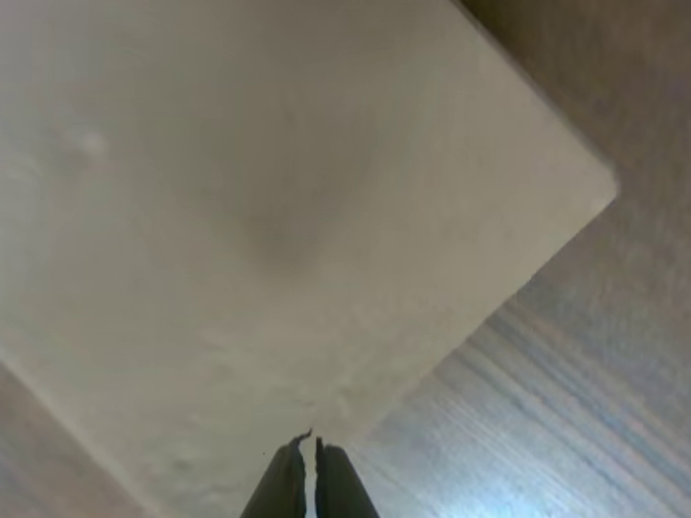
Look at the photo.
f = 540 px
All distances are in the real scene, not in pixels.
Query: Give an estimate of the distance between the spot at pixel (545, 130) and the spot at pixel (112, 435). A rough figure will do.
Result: 5 in
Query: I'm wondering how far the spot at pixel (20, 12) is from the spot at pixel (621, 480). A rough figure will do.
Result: 11 in
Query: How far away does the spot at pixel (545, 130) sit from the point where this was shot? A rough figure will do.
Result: 5 in
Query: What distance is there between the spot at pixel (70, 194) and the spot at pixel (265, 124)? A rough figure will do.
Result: 2 in
